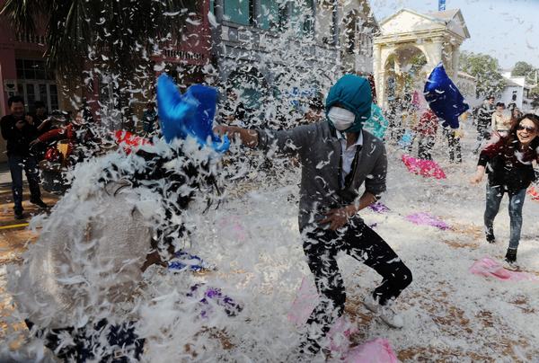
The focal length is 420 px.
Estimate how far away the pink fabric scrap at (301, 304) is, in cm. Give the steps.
Opposite edges: (313, 279), (294, 324)
True size ≈ 36.1 cm
Size in the image = √((313 − 294)² + (324 − 279)²) = 49 px
Depth = focal length × true size ÷ size in the image = 420 × 36.1 ÷ 49 = 309.4 cm
